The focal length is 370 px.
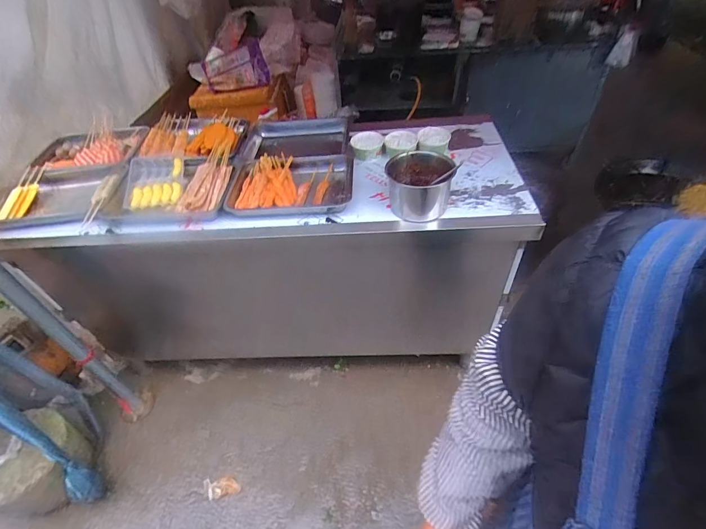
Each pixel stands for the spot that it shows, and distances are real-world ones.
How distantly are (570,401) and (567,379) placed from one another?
0.01 metres

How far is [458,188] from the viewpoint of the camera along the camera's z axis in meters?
1.10

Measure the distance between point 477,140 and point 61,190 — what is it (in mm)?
1480

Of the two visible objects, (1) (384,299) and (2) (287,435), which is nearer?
(1) (384,299)

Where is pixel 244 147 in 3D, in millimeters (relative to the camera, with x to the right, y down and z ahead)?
(-426, -462, 1446)

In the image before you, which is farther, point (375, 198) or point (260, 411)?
point (260, 411)

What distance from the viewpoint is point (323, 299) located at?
125.3cm

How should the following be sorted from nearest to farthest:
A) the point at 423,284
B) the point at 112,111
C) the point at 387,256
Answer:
the point at 387,256 → the point at 423,284 → the point at 112,111

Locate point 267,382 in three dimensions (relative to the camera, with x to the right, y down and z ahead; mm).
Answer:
(-366, 505, 1567)

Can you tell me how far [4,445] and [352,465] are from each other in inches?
45.33

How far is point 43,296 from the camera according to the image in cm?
120.4

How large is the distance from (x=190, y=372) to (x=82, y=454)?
45.0 cm

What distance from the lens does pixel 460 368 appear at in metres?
1.54

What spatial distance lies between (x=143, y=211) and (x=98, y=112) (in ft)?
4.46

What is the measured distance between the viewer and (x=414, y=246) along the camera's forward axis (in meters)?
1.00

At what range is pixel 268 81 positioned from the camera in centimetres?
246.7

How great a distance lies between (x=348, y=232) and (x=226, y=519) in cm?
104.0

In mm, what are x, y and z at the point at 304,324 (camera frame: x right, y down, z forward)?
(-177, 220, 1352)

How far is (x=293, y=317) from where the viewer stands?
131.7 centimetres

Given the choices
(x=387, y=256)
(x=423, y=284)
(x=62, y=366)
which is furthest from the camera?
(x=62, y=366)

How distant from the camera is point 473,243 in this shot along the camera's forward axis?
100.5cm

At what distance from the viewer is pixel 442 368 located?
158.9 centimetres

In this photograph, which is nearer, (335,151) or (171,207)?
(171,207)
